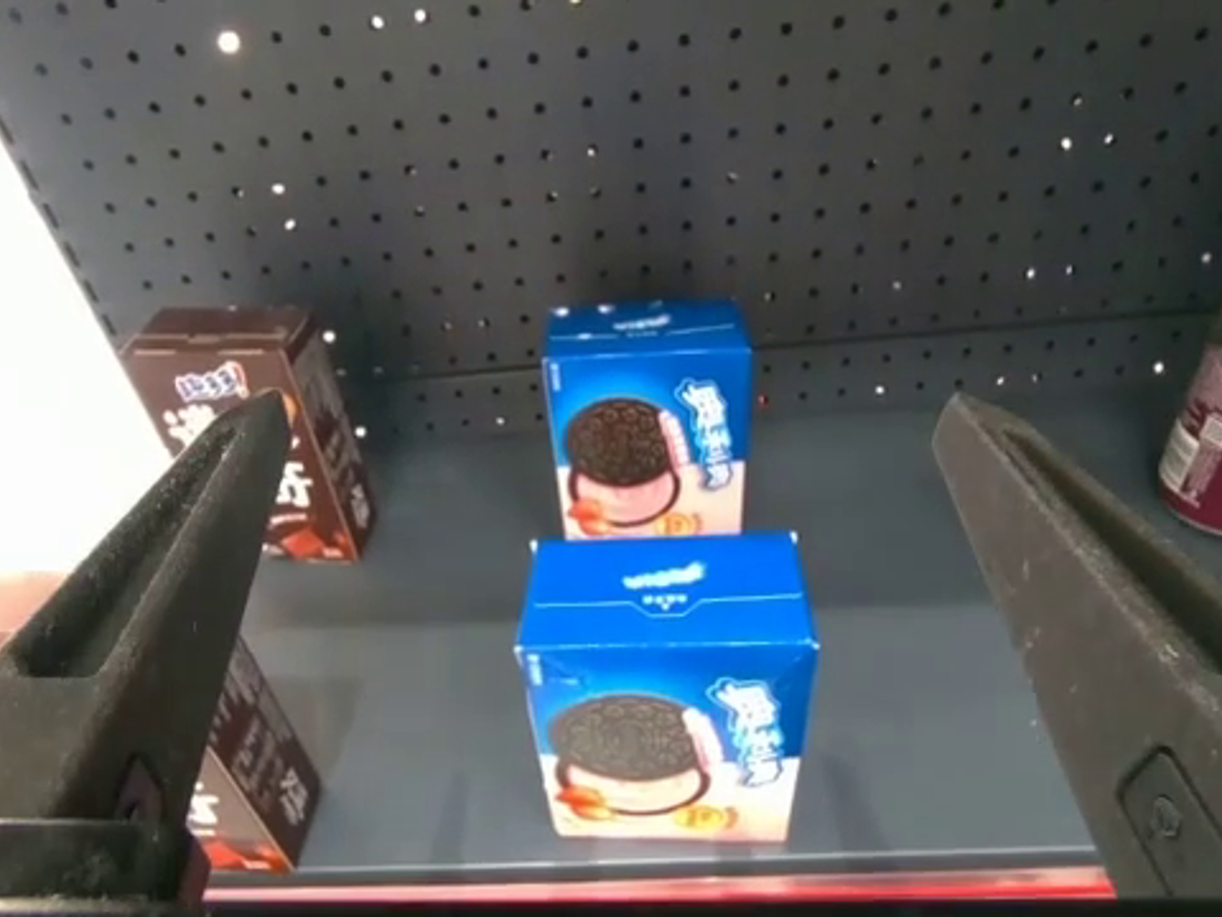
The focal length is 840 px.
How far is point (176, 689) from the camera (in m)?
0.090
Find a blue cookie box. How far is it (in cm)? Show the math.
Location: (668, 620)
Opposite edges: (528, 687), (810, 687)
Size in pixels = 810 - 528 = 282 px
Actual size ~ 9.1 cm
Distance from the camera = focal length * actual size / size in pixels = 840 * 9.1 / 282 = 27.1 cm
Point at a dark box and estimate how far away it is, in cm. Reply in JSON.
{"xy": [210, 355], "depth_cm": 42.5}
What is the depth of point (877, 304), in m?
0.517
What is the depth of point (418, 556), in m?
0.503
